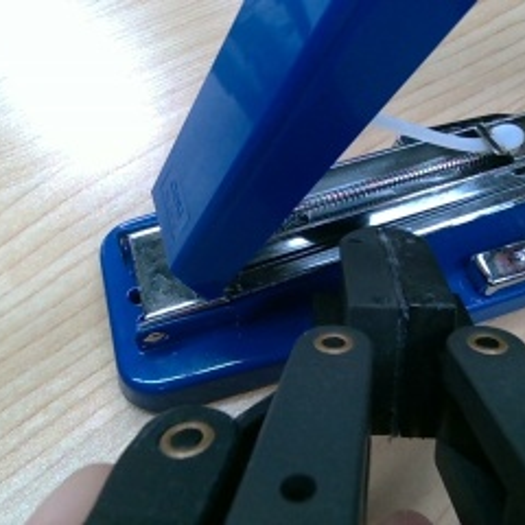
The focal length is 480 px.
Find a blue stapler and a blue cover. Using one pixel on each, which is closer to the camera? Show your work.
Blue stapler: at (217, 265), depth ≈ 9.0 cm
Blue cover: at (318, 57), depth ≈ 6.2 cm
Comparison: 6.2 < 9.0
Answer: blue cover
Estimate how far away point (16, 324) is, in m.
0.113
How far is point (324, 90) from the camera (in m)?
0.066
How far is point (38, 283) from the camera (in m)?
0.120
